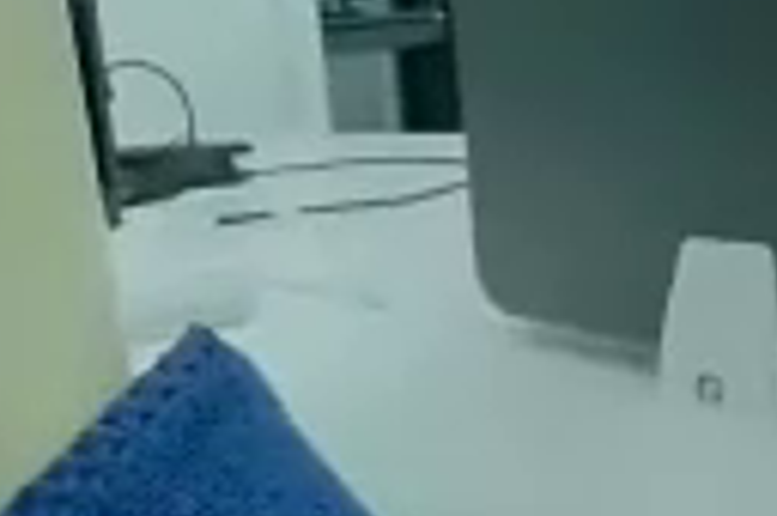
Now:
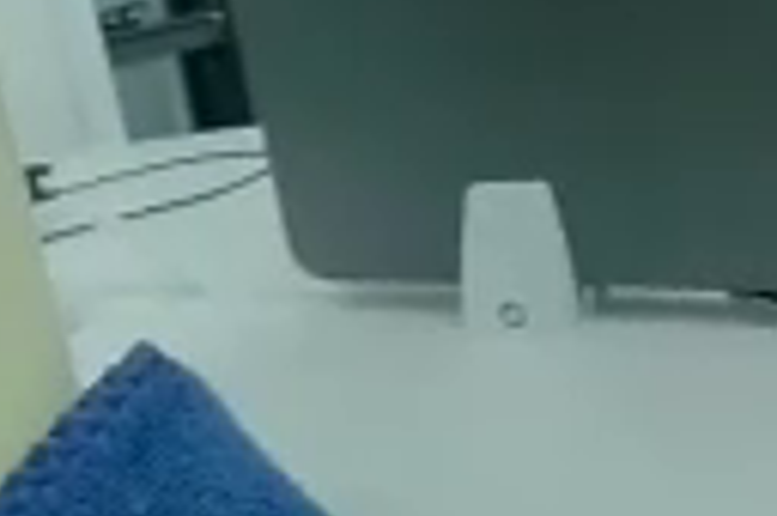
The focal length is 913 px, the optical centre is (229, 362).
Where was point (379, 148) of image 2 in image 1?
[584, 183]
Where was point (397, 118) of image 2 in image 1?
[606, 155]
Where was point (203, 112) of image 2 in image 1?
[413, 112]
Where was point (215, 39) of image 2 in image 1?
[434, 39]
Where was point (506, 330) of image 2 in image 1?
[702, 404]
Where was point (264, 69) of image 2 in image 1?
[472, 79]
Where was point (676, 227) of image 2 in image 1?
out of view
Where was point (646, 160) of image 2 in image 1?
out of view
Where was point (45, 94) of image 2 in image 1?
[255, 74]
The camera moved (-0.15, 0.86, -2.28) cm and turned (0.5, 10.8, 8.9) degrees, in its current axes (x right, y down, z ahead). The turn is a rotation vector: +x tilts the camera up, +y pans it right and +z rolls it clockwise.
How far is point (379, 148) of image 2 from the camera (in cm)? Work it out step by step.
Match in image 1: (584, 183)
Lens distortion: too large to triangulate
Depth by eye: about 38.0 cm
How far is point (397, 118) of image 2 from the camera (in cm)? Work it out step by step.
Match in image 1: (606, 155)
Lens distortion: too large to triangulate
Depth by eye: about 36.6 cm
